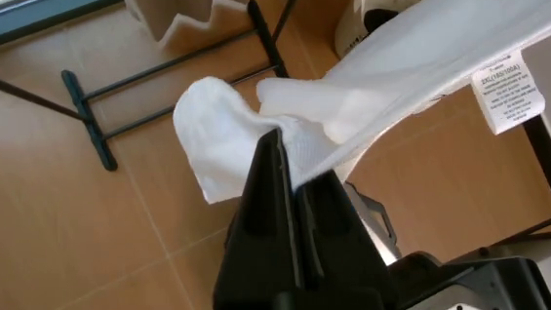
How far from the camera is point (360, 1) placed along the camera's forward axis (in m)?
1.094

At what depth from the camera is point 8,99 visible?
3.757 feet

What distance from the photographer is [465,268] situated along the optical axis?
408 mm

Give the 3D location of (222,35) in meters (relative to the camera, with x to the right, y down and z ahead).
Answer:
(-0.220, -0.496, 1.302)

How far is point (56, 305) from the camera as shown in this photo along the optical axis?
1.136m

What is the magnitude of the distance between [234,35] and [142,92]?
439 mm

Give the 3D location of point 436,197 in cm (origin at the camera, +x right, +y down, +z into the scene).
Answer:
(72.5, 19.2, 145.8)

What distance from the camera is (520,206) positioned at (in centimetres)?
152.6

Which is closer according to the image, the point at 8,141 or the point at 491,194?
the point at 8,141

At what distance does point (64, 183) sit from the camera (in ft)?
3.845

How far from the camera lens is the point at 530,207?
1.533 metres

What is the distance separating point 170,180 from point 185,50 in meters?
0.530

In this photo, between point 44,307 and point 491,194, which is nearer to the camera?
point 44,307

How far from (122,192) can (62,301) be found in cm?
45.4

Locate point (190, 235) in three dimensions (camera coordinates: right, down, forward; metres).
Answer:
(-0.336, 0.318, 1.240)

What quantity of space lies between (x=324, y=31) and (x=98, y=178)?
1.126m

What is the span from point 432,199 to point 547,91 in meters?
0.673

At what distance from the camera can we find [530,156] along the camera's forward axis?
156.0cm

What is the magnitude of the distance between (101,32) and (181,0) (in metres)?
0.343

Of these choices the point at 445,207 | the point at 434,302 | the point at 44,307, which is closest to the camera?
the point at 434,302

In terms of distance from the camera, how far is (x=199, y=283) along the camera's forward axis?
122.5cm

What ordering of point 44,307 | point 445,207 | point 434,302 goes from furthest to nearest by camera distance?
1. point 445,207
2. point 44,307
3. point 434,302

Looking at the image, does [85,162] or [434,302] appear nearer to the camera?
[434,302]
